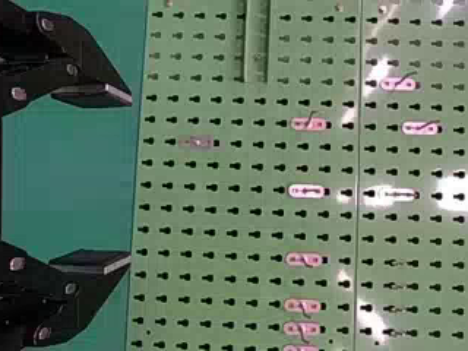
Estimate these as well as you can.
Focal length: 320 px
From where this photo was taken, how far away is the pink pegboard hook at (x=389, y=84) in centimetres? 81.5 centimeters
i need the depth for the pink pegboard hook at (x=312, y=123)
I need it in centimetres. 81.3 centimeters
